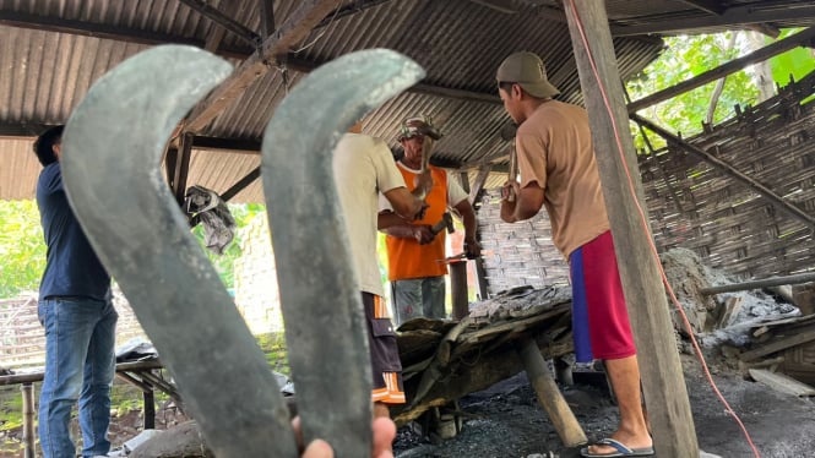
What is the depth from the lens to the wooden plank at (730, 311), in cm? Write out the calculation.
Edges: (735, 295), (724, 327)
Actual size across the line of sight ≈ 31.7 cm
Size in the image = √((735 − 724)² + (327 − 295)²) = 34 px
Focal length ≈ 530 px
Depth = focal length × actual size ÷ size in the image = 530 × 31.7 ÷ 34 = 494.1 cm
